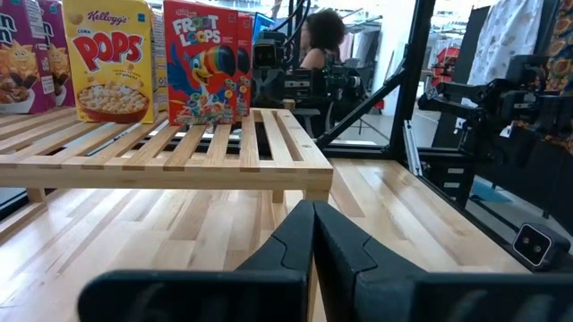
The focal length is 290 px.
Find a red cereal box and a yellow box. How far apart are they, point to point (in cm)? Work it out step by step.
Red cereal box: at (200, 23), depth ≈ 28.7 cm
Yellow box: at (108, 25), depth ≈ 27.6 cm
Offset in the image plane ≈ 8.5 cm
Depth offset = 28.7 − 27.6 = 1.1 cm
Straight-line distance = √(offset in the image plane² + depth offset²) = √(8.5² + 1.1²) = 8.6 cm
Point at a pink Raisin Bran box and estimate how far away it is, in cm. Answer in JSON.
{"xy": [27, 81], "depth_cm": 30.5}
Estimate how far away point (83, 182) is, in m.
0.202
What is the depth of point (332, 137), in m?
0.761
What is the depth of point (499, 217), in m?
2.441
